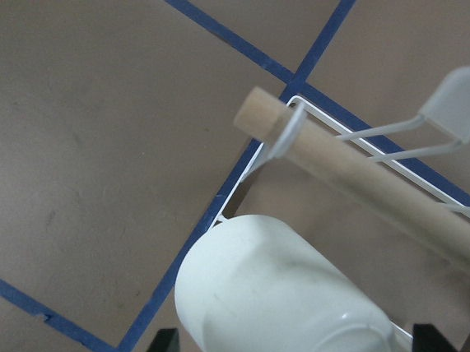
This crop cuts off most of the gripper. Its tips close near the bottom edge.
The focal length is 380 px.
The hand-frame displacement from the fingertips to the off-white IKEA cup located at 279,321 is 0.3 inches to the left, 0.8 inches up and 1.1 inches back.
